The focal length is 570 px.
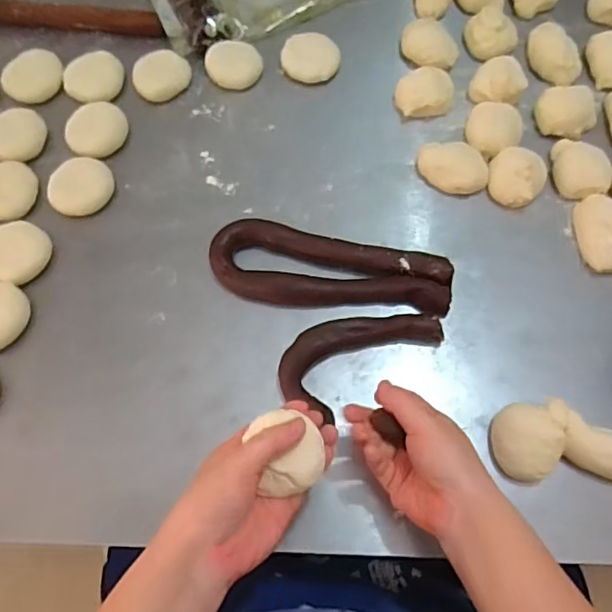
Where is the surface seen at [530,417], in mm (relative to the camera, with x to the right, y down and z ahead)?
(201, 100, 505)

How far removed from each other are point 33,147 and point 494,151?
52.1cm

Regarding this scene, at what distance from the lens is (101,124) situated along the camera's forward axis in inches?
25.21

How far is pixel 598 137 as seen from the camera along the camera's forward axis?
652 mm

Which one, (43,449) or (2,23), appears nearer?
(43,449)

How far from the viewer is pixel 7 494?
51.6cm

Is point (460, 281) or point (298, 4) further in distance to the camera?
point (298, 4)

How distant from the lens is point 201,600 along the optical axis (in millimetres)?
354

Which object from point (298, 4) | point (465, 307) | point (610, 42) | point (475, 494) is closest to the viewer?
point (475, 494)

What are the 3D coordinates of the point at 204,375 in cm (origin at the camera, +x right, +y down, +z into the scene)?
(-9.9, 6.7, 55.2)

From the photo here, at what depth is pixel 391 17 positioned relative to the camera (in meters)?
0.72

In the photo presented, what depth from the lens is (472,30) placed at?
0.69 m

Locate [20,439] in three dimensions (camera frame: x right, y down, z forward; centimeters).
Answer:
(-27.3, 12.8, 54.0)

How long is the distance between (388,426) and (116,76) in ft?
1.71

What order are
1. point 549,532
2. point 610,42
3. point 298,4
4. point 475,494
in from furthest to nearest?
point 298,4 > point 610,42 > point 549,532 > point 475,494

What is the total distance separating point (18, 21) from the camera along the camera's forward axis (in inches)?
28.81

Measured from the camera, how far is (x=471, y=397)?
0.55 meters

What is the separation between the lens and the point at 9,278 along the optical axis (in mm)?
576

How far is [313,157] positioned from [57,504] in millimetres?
444

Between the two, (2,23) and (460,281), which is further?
(2,23)

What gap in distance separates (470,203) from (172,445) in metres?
0.40

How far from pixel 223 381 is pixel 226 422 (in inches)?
1.53

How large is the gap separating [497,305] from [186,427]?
0.33m
